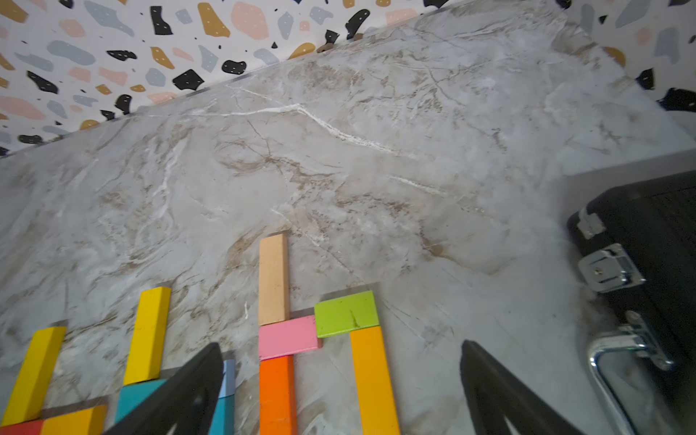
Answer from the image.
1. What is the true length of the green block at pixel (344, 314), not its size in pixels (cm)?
5.9cm
